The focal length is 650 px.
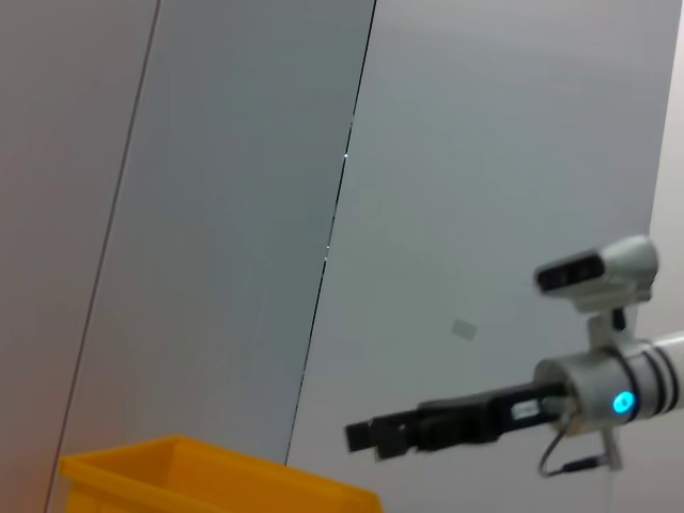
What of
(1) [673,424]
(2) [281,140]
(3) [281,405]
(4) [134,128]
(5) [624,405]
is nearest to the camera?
(5) [624,405]

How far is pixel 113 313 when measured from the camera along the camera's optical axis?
0.53 m

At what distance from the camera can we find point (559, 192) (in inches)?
33.05

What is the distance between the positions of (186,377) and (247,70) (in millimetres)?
312

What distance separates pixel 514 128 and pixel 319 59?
0.901 feet

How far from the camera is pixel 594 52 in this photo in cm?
84.9

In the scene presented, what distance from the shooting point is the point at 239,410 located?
738 mm

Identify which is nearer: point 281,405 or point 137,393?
point 137,393

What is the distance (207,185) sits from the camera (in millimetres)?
622

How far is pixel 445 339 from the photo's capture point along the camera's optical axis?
33.39 inches

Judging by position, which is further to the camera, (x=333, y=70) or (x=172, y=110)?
(x=333, y=70)

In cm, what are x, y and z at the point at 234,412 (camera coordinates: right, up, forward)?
(-11.2, -17.0, 72.9)

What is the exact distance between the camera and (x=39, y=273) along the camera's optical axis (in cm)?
46.1

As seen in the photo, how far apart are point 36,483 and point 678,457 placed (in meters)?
1.36

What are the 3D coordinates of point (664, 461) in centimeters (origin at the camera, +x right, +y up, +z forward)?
(70.8, -43.5, 141.5)

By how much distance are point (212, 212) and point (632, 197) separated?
0.52 meters

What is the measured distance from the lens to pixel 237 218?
2.223 ft

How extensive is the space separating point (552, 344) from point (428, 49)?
0.43 metres

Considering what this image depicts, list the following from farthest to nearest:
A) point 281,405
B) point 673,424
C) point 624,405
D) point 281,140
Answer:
point 673,424
point 281,405
point 281,140
point 624,405

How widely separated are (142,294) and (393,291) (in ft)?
1.29

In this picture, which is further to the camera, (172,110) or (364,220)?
(364,220)

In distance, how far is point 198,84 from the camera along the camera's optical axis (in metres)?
0.59

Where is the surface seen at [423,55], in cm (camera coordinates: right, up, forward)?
(12.2, 28.3, 90.3)
